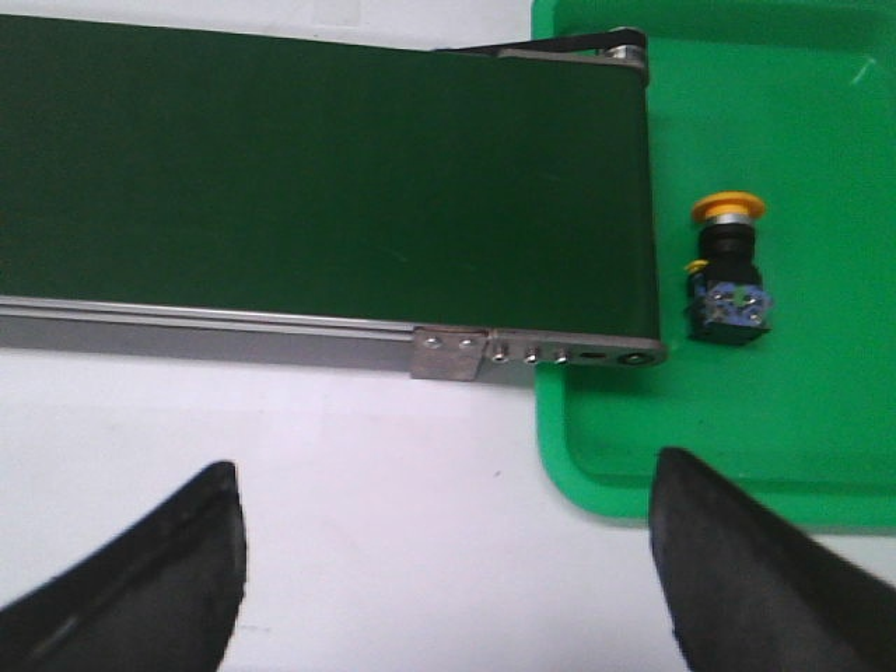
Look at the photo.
[request] How far into the scene is the bright green tray at x=773, y=94, counting from the camera?
[reply] The camera is 0.442 m from the bright green tray at x=773, y=94.
[request] To aim at the bright green tray at x=773, y=94, must I shift up or down in what my camera sees?
[reply] Move the hand up.
[request] Looking at the gripper, is the bright green tray at x=773, y=94 off to its left or its right?
[reply] Should be right.
